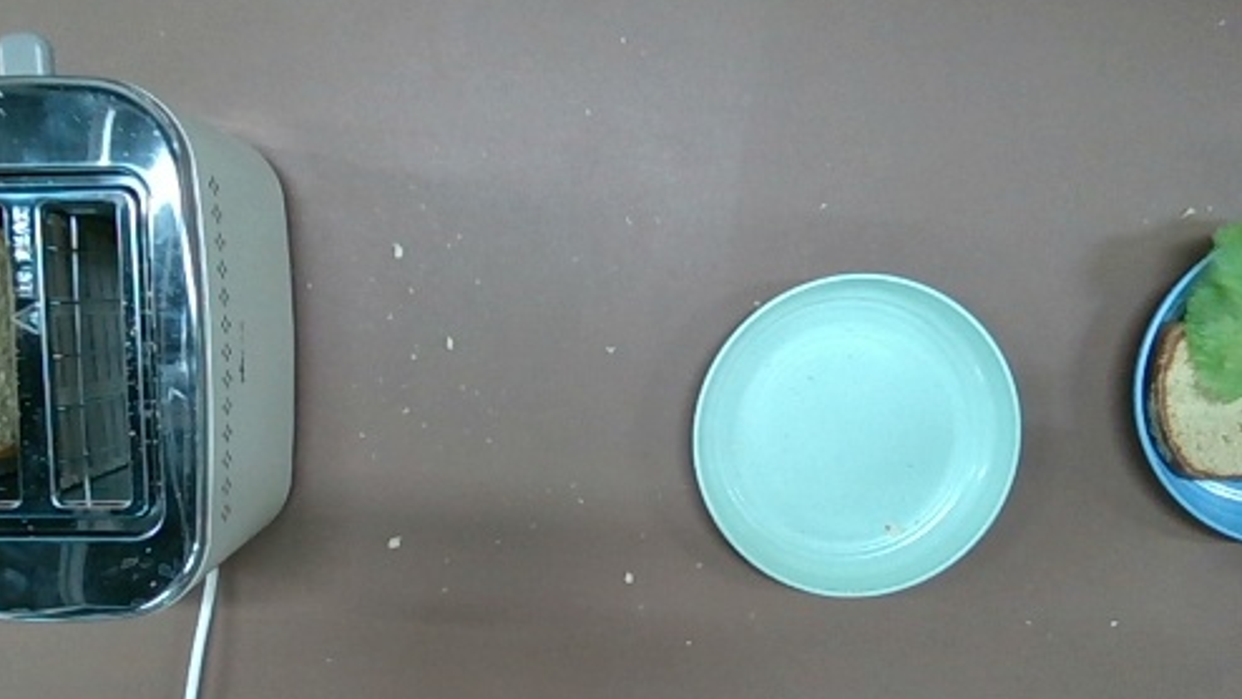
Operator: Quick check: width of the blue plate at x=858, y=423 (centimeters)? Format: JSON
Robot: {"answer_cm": 19.7}
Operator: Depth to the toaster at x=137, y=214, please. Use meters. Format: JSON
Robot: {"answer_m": 0.425}
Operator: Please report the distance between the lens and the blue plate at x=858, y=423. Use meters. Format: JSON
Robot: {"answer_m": 0.599}
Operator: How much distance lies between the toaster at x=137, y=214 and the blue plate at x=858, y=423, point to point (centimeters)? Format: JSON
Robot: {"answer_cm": 42.7}
